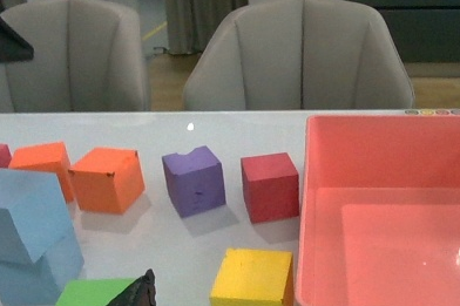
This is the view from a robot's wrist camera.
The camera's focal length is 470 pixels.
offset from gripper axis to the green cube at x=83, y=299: 17.4 centimetres left / 19.9 centimetres down
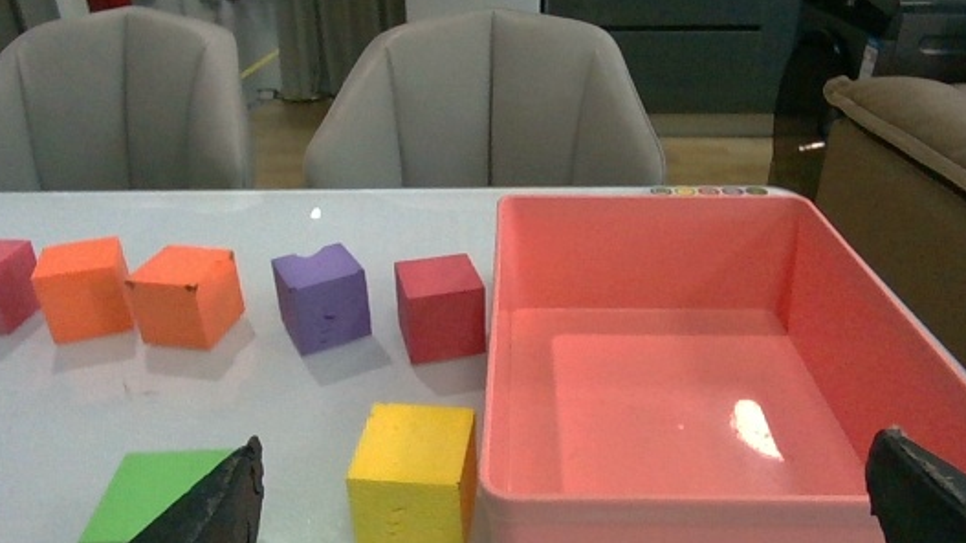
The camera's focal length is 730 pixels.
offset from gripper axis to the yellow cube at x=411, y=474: 4.2 centimetres left / 19.9 centimetres down
